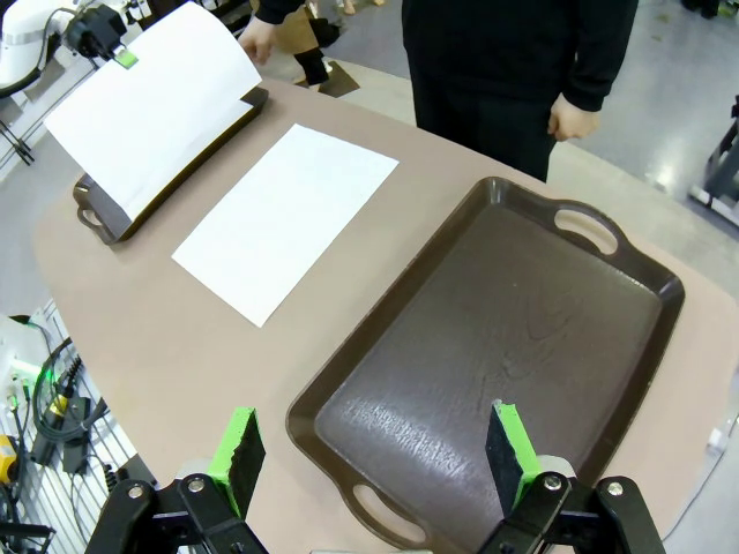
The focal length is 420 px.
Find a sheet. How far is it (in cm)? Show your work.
Pixel: (273, 225)
Opposite edges: (215, 293), (343, 141)
Span in the image = sqrt((343 - 215)^2 + (293 - 141)^2) = 199 px
Physical span ≈ 30.4 cm
Depth = focal length * physical span / span in the image = 420 * 30.4 / 199 = 64.2 cm
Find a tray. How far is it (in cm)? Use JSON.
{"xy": [512, 311], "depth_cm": 42.5}
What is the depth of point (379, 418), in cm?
42.4
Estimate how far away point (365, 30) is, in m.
2.37
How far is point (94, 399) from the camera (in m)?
0.63
